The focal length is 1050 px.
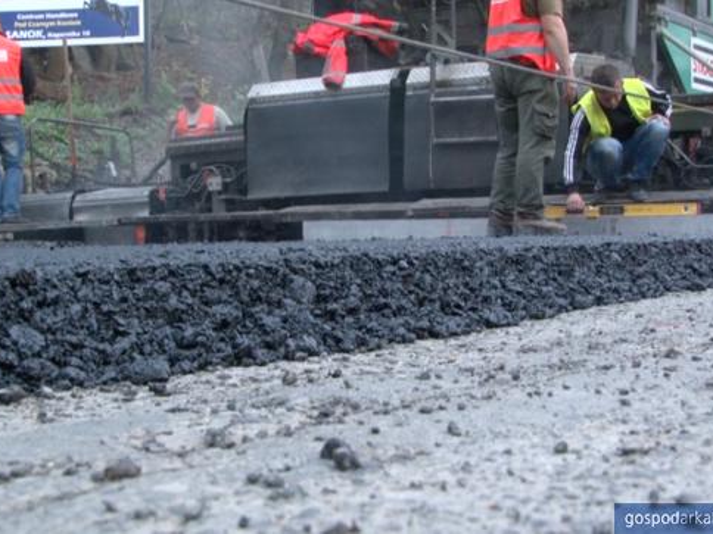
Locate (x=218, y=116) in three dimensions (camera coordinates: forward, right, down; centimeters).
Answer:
(921, -120, -131)

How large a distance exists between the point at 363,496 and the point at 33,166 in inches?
317

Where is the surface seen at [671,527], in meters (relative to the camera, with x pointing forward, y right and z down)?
(1.57, 0.47, 0.39)

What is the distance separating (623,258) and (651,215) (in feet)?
4.66

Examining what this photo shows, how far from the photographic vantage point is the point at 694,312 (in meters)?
4.06

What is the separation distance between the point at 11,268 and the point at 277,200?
4.52 metres

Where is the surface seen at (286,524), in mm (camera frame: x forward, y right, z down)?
(1549, -103, 378)

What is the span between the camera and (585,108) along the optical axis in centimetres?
630

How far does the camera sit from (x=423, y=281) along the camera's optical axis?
3718 millimetres

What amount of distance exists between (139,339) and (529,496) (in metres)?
1.49

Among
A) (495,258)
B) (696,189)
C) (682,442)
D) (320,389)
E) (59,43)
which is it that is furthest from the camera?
(59,43)

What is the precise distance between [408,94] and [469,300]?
9.40 feet

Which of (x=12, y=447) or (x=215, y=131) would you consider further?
(x=215, y=131)

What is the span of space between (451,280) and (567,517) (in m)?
2.28

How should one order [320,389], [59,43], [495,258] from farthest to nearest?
[59,43]
[495,258]
[320,389]

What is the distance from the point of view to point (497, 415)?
2.25 m

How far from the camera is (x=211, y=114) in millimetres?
9230

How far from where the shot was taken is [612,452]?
6.31 ft

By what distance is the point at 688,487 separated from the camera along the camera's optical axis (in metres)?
1.69

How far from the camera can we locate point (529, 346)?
3.39m

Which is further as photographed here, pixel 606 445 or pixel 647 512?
pixel 606 445

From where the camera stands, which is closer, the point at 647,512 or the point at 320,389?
the point at 647,512

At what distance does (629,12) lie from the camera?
21.2ft
